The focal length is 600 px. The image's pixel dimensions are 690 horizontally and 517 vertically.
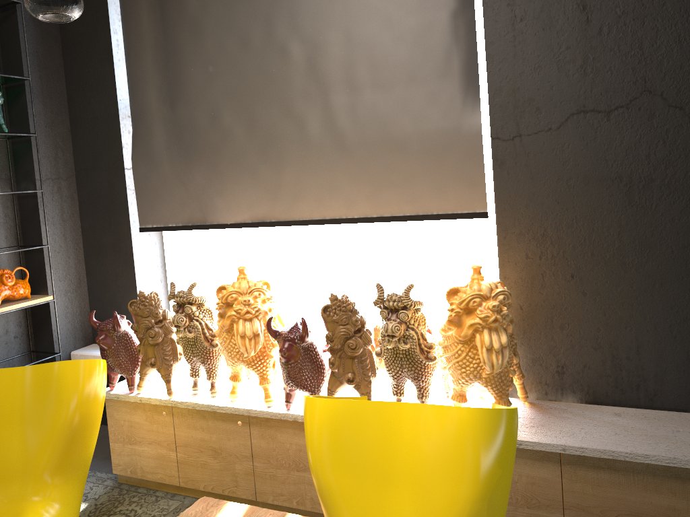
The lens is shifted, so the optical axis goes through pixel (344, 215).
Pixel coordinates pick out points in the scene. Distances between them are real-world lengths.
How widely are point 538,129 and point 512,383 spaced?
40.8 inches

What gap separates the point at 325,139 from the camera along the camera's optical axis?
313 centimetres

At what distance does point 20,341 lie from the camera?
373 centimetres

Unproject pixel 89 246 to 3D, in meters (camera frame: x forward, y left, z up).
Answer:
(3.94, 1.69, -0.20)

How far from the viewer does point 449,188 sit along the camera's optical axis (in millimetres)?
2887

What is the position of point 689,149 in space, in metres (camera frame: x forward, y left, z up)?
(2.26, -1.31, 0.25)

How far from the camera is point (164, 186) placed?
3617mm

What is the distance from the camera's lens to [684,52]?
224 cm

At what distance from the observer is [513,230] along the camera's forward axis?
8.41 ft

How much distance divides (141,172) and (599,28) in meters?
2.67

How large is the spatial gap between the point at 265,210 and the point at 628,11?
2009 mm

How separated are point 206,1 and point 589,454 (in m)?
2.91

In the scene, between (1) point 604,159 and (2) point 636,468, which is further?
(1) point 604,159

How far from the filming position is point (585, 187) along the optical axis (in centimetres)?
243

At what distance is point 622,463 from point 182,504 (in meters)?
2.03

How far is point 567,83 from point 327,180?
50.6 inches

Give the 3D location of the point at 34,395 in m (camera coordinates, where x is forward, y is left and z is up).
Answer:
(2.42, 1.26, -0.73)

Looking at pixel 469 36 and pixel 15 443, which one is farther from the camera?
pixel 469 36

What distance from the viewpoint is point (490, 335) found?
216 centimetres

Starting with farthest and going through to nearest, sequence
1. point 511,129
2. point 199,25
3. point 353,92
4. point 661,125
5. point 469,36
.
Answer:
point 199,25, point 353,92, point 469,36, point 511,129, point 661,125

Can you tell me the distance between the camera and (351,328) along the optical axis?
2444mm

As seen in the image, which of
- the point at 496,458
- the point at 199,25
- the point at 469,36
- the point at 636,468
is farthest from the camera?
the point at 199,25

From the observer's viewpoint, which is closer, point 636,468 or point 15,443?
point 636,468
